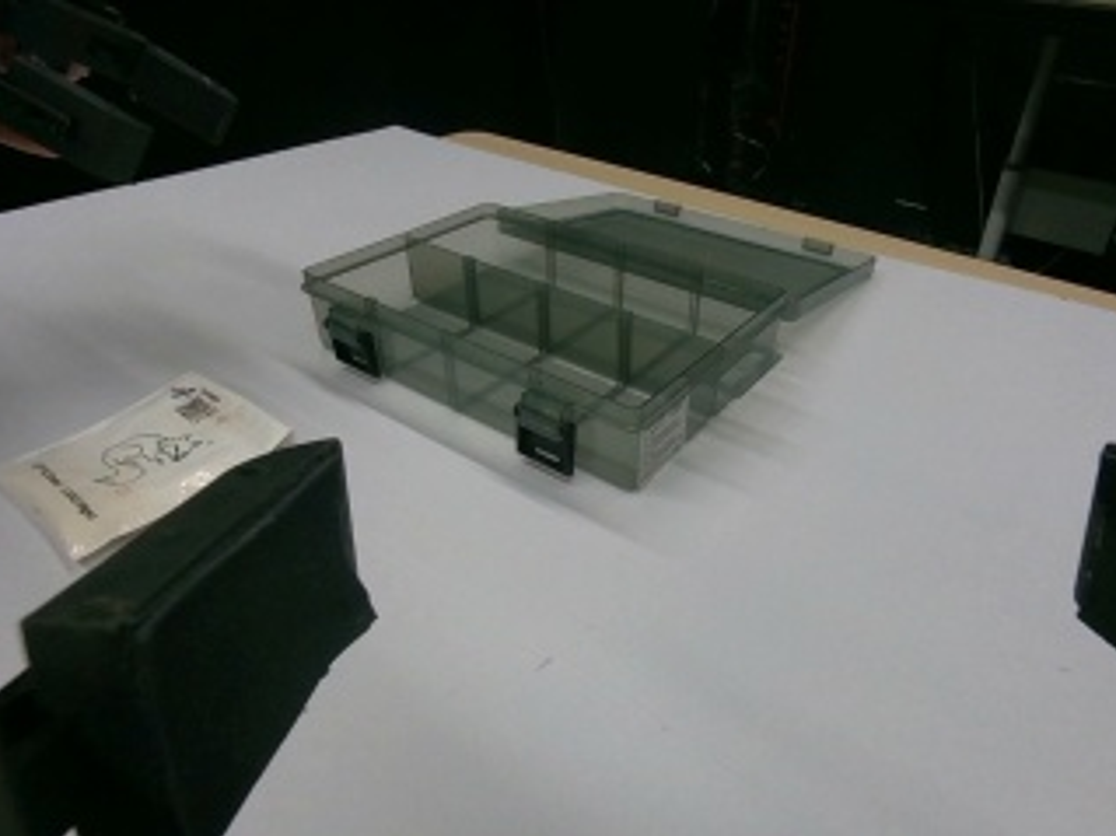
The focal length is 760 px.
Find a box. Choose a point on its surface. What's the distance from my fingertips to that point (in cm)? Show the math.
Where the fingertips would meet: pixel (706, 463), depth ≈ 11.2 cm
Box: pixel (571, 313), depth ≈ 35.6 cm
Ahead = object depth - fingertip depth = 35.6 - 11.2 = 24.4 cm
Right of the fingertips ≈ -4.3 cm
Down from the fingertips ≈ -5.6 cm
Straight-line distance = √(ahead² + right² + down²) = √(24.4² + (-4.3)² + (-5.6)²) = 25.4 cm
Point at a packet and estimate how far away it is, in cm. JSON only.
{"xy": [145, 445], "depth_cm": 31.2}
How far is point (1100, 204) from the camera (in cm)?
147.1
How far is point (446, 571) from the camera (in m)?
0.26
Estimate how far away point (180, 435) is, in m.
0.32
